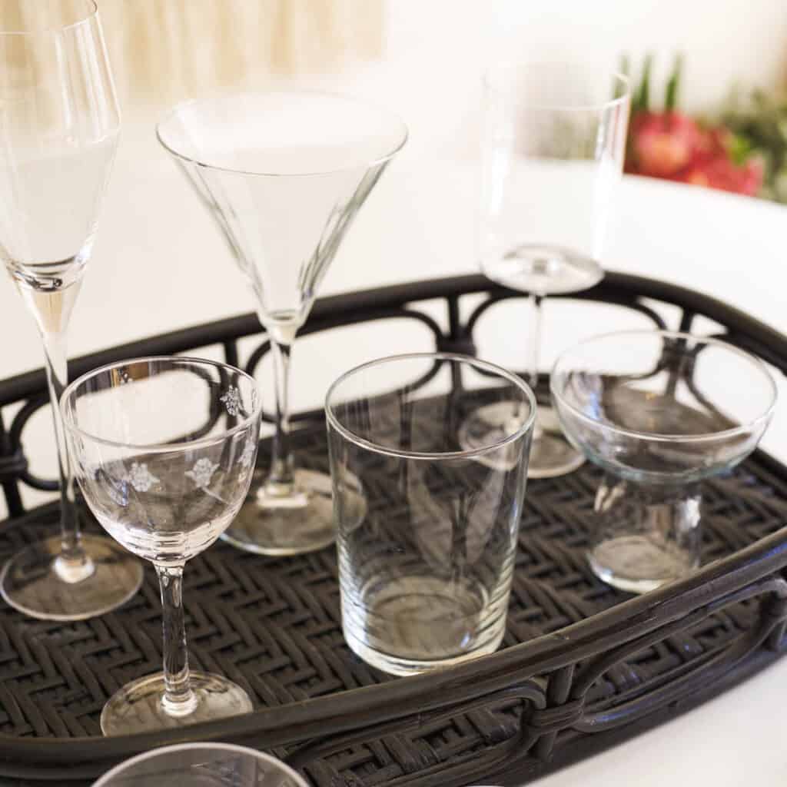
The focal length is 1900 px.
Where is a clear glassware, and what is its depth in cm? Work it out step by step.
Position in the image: (284, 250)
Opposite edges: (281, 95), (287, 552)
Size in pixels = sqrt((287 - 281)^2 + (552 - 95)^2) = 457 px
Actual size: about 19.7 cm
Distance = focal length * actual size / size in pixels = 1900 * 19.7 / 457 = 81.9 cm
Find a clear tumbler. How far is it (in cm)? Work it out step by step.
Position in the image: (425, 506)
Opposite edges: (423, 669), (430, 353)
Size in pixels = sqrt((430 - 423)^2 + (669 - 353)^2) = 316 px
Actual size: about 12.4 cm
Distance = focal length * actual size / size in pixels = 1900 * 12.4 / 316 = 74.6 cm
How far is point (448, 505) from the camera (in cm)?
73.7
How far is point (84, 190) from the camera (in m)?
0.721
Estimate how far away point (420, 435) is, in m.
0.821
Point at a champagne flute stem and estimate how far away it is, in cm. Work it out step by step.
Position in the image: (69, 514)
Opposite edges: (53, 332), (74, 582)
Size in pixels = sqrt((74 - 53)^2 + (582 - 332)^2) = 251 px
Actual size: about 10.5 cm
Distance = focal length * actual size / size in pixels = 1900 * 10.5 / 251 = 79.5 cm
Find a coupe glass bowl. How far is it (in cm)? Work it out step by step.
Position in the image: (657, 439)
Opposite edges: (631, 590), (676, 333)
Size in pixels = sqrt((676 - 631)^2 + (590 - 333)^2) = 261 px
Actual size: about 11.4 cm
Distance = focal length * actual size / size in pixels = 1900 * 11.4 / 261 = 83.0 cm
